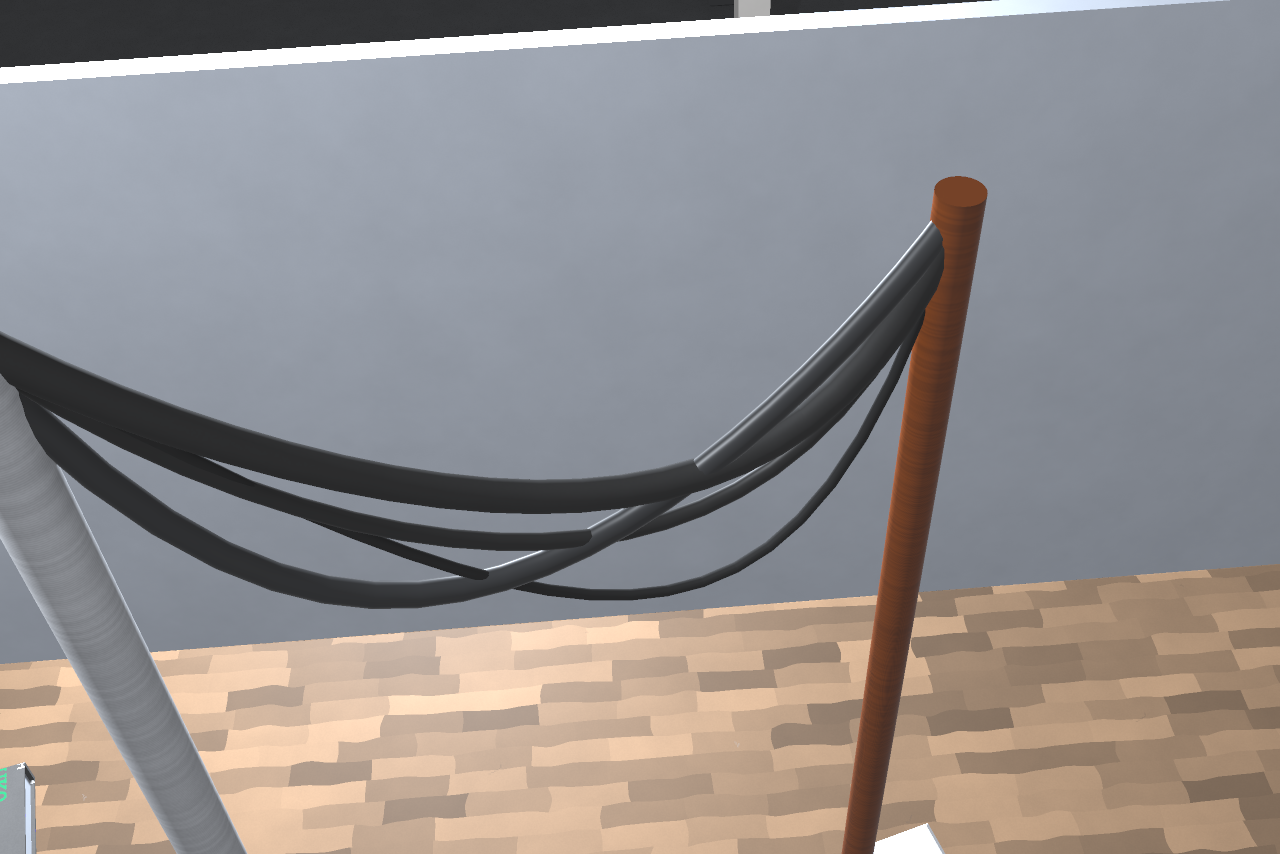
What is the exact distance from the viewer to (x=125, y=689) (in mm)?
338

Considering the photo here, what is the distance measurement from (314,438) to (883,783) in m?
0.682

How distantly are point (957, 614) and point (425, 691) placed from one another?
0.294 meters

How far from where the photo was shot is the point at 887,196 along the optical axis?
965 millimetres

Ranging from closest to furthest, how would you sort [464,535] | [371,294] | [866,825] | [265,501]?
[265,501] → [464,535] → [866,825] → [371,294]

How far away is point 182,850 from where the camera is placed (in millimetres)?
393

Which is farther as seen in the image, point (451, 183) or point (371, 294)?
point (371, 294)

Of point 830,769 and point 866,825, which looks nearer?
point 866,825

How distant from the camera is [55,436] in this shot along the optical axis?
287 millimetres

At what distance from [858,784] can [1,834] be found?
42.4 cm

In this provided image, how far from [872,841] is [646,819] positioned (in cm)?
15.7

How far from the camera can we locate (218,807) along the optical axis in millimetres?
391

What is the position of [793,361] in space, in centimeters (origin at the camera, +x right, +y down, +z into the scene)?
(12.0, -5.1, 107.0)

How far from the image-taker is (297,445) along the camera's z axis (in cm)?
31.7

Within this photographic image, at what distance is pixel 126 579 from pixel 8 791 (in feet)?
1.743

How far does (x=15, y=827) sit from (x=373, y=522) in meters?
0.443

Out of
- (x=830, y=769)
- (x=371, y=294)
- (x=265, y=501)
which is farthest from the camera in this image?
(x=371, y=294)

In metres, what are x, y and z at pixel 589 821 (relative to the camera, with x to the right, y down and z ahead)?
(-0.025, 0.195, 0.679)

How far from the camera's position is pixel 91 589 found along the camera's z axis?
0.314 metres

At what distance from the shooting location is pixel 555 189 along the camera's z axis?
0.941m

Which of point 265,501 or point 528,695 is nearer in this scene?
point 265,501

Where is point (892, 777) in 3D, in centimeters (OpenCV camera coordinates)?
(12.7, 17.6, 69.0)

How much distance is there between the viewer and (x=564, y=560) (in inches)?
14.63
